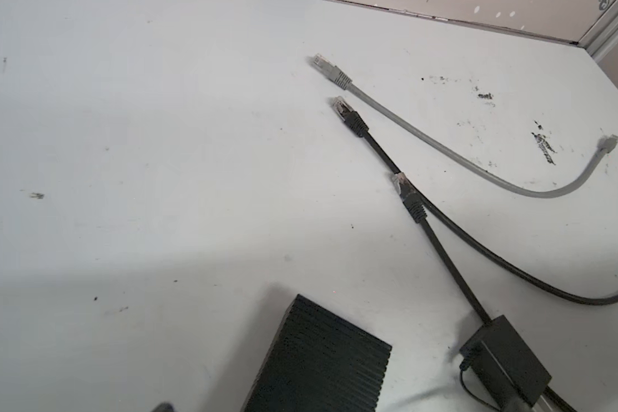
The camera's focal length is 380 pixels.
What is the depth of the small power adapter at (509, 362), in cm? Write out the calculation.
Physical size ≈ 4.0 cm
Edges: (485, 387), (527, 345)
Size in pixels = √((527 - 485)² + (387 - 345)²) = 59 px
Distance from the camera = focal length · physical size / size in pixels = 380 · 4.0 / 59 = 25.8 cm
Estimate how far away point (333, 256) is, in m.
0.278
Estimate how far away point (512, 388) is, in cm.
24.3
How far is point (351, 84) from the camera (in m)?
0.384
